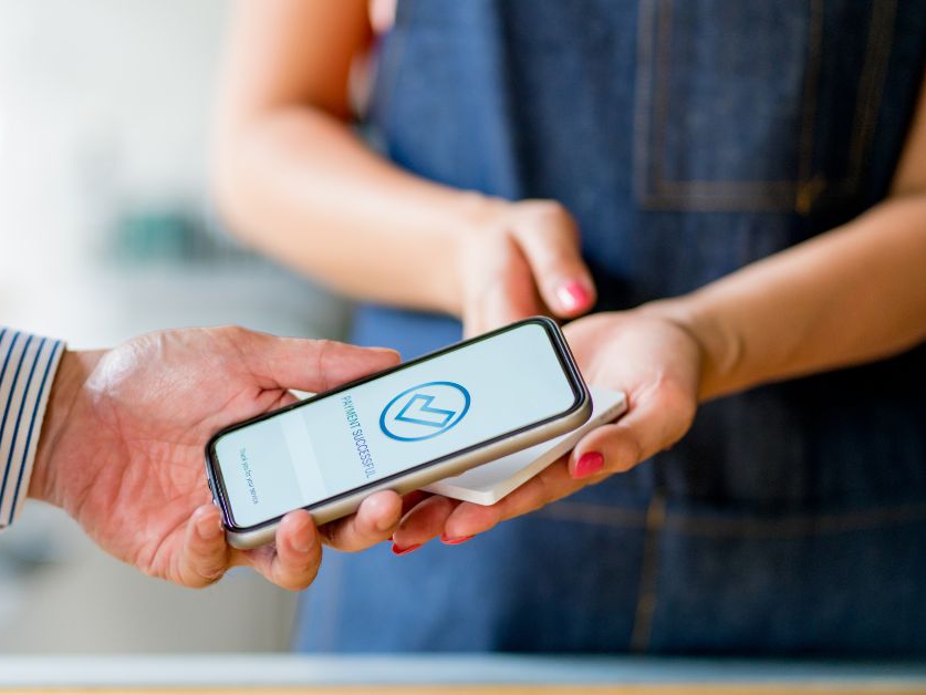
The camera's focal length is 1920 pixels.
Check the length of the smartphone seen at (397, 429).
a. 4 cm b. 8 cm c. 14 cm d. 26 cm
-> c
